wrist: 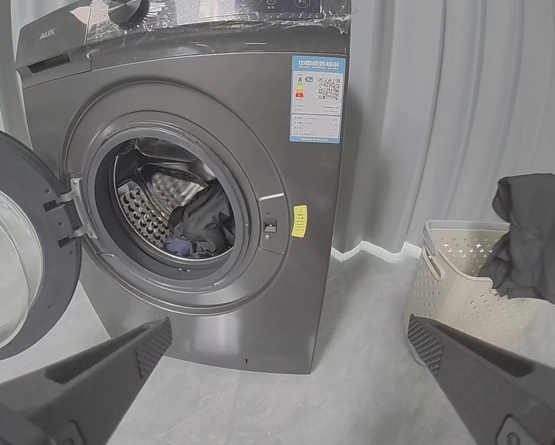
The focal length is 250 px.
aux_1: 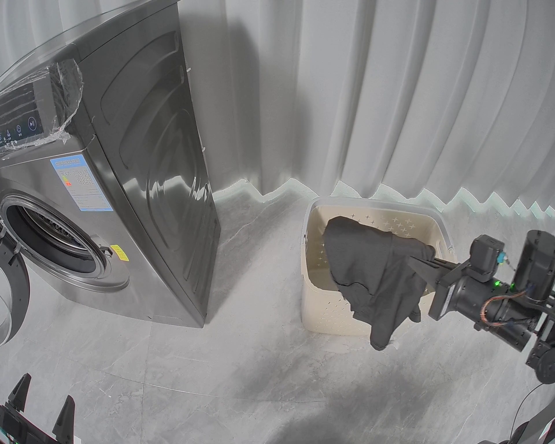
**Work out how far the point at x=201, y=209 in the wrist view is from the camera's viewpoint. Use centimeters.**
The range from the camera to the point at x=201, y=209 in the wrist view is 61.2 cm.

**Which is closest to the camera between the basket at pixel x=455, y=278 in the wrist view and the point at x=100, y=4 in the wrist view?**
Comparing the basket at pixel x=455, y=278 in the wrist view and the point at x=100, y=4 in the wrist view, the smaller distance from the camera belongs to the point at x=100, y=4 in the wrist view.

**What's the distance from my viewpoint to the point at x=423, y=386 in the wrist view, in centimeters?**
The range from the camera to the point at x=423, y=386 in the wrist view is 56.3 cm.

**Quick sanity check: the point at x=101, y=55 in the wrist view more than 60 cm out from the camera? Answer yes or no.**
no

